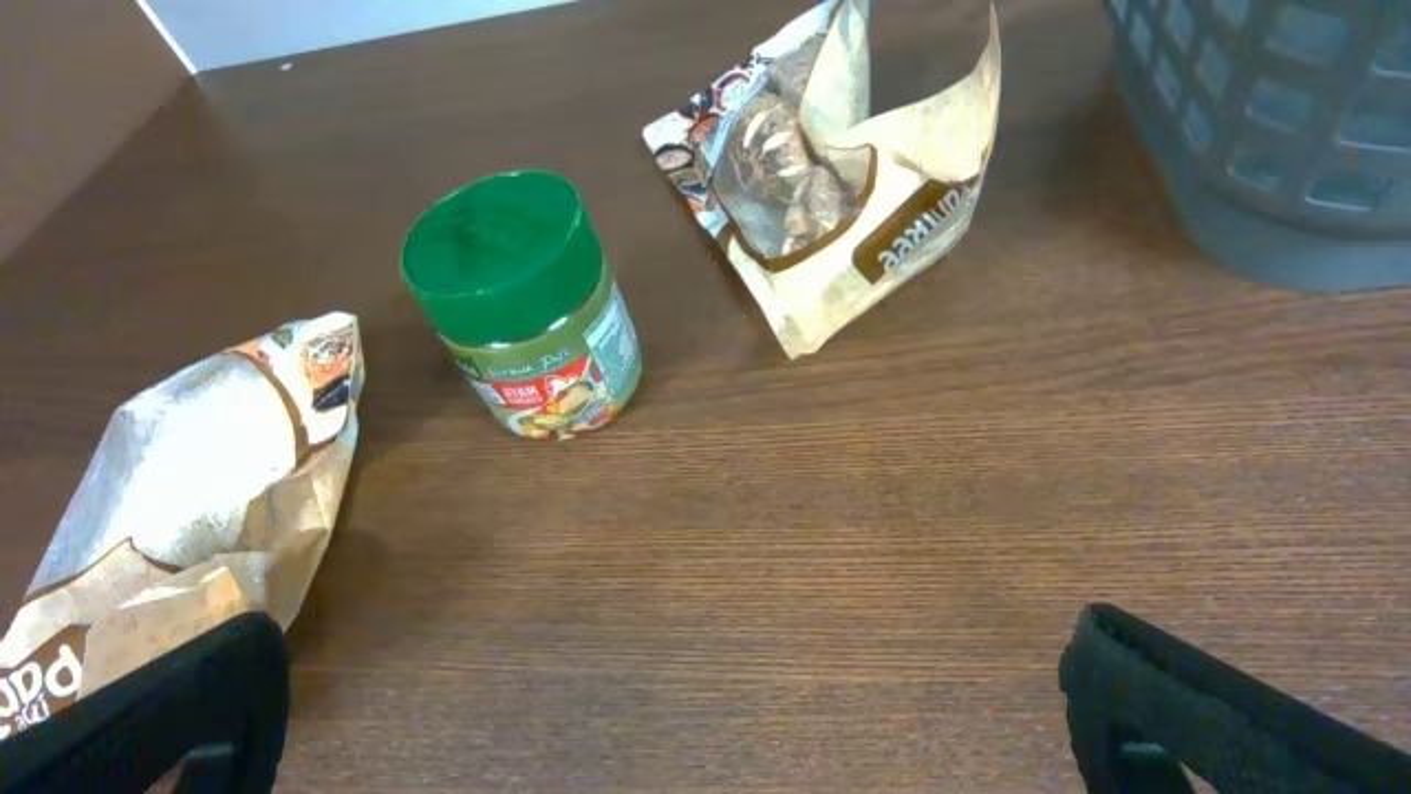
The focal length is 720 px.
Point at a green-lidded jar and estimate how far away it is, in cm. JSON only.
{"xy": [523, 303], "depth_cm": 23.1}
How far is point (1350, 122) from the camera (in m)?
0.205
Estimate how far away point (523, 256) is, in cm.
23.3
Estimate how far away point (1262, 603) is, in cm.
20.3
